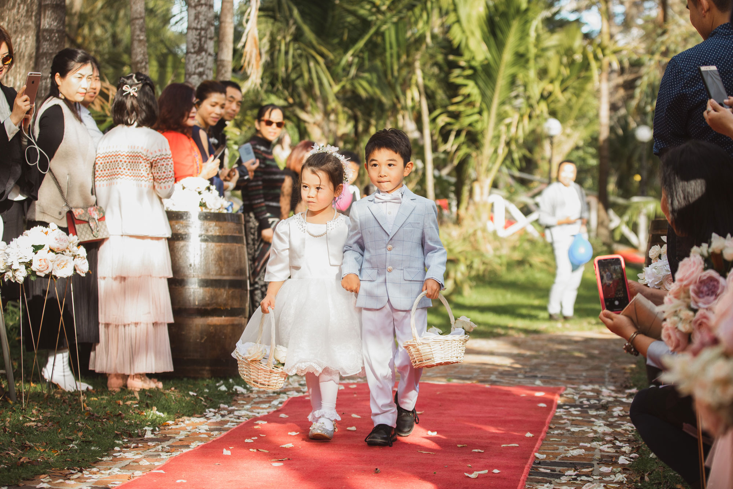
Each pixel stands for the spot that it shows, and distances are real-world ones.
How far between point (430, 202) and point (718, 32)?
1.62m

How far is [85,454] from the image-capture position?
3.52 m

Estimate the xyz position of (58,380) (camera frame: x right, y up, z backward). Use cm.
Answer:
(-203, -89, -459)

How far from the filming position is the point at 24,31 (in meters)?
5.43

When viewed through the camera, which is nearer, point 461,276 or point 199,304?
point 199,304

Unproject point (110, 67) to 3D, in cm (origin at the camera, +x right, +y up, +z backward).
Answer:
(-493, 341, -1342)

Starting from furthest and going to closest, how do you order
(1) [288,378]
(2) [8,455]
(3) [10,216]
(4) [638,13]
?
(4) [638,13], (1) [288,378], (3) [10,216], (2) [8,455]

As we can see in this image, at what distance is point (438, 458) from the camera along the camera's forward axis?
356 centimetres

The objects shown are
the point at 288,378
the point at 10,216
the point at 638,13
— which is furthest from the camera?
the point at 638,13

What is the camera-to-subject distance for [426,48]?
13523 mm

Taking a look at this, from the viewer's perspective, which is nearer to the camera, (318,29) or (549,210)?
(549,210)

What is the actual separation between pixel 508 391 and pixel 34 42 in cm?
461

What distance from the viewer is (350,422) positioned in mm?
4352

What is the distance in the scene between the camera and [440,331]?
382 centimetres

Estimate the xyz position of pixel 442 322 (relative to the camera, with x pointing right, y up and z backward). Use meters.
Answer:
(1.00, -1.02, -9.10)

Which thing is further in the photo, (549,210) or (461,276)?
(461,276)

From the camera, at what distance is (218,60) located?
7422 mm

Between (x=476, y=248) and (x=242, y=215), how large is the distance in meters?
8.82

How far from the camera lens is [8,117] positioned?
411 cm

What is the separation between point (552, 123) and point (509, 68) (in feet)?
4.63

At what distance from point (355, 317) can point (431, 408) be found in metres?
1.19

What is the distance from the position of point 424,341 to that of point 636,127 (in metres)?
25.4

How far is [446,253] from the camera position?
386cm
